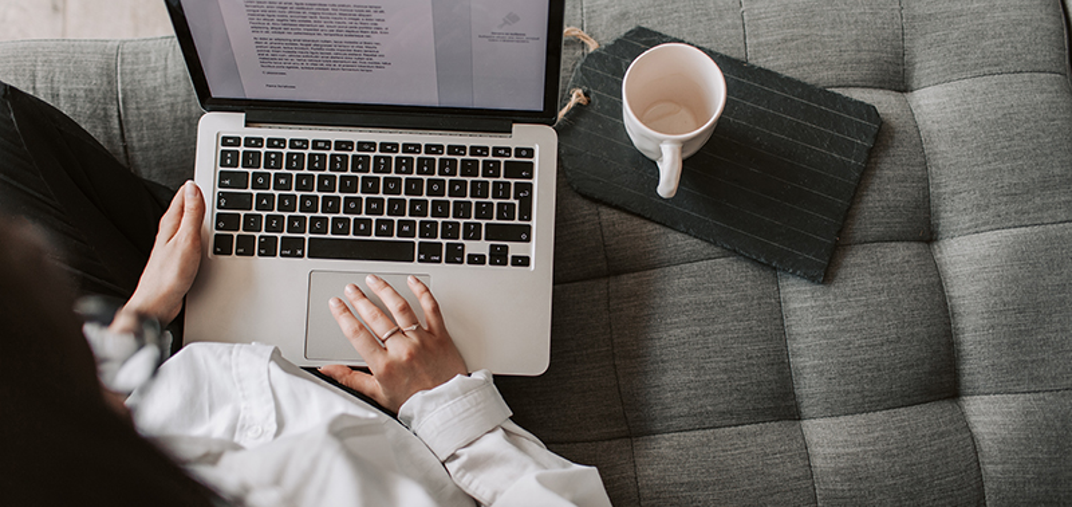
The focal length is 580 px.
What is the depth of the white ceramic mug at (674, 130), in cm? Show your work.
Opposite edges: (672, 42), (672, 198)
Physical span ≈ 17.6 cm
Span in the image = 198 - 42 = 156 px
Depth = focal length * physical span / span in the image = 580 * 17.6 / 156 = 65.4 cm
